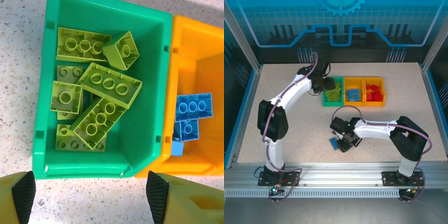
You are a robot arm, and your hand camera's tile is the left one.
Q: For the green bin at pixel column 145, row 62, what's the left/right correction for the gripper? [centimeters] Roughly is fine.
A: Best guess: 6 cm right.
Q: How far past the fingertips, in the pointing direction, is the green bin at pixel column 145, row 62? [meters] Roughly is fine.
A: Around 0.14 m forward.
